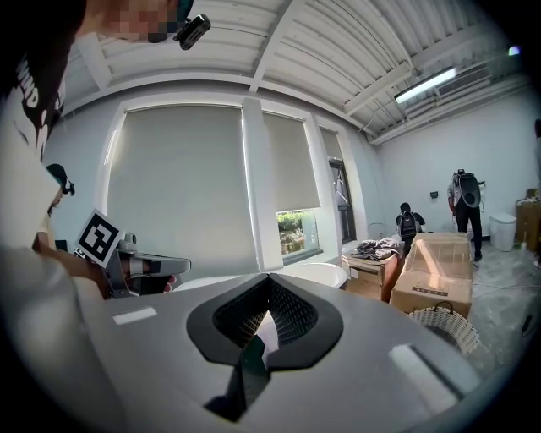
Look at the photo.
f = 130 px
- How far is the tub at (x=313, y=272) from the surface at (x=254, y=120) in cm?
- 179.9 cm
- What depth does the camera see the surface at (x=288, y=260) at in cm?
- 155.4 cm
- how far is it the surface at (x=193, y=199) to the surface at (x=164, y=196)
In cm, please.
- 29.5 cm
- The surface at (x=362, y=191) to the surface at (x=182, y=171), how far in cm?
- 258.4 cm
